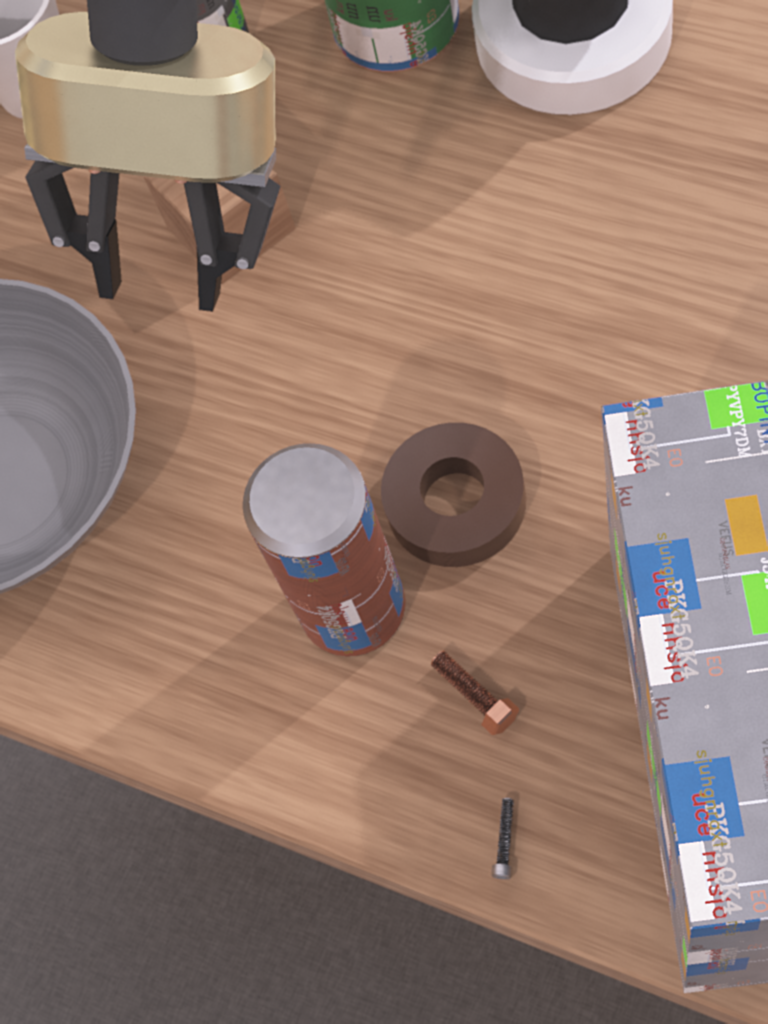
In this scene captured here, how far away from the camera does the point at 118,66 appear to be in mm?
613

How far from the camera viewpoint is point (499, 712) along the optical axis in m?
0.78

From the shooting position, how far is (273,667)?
2.683 ft

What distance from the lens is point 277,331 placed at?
897mm

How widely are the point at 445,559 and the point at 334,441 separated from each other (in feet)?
0.31

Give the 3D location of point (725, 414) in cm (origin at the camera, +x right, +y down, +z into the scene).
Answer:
(13.7, -3.9, 67.0)

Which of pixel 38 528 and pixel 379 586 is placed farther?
pixel 38 528

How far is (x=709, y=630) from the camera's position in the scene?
63.4 centimetres

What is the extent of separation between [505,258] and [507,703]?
0.830 feet

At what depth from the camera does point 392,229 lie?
35.94 inches

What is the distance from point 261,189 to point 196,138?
0.04m

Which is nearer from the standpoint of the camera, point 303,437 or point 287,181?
point 303,437

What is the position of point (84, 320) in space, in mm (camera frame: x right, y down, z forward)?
(-153, -98, 853)

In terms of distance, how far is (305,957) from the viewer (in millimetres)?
1619

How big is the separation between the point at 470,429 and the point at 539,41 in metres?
0.23

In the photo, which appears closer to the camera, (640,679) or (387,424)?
(640,679)

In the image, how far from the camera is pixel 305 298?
0.90 metres

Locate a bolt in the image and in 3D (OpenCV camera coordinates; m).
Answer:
(504, 842), at (0.055, 0.150, 0.759)
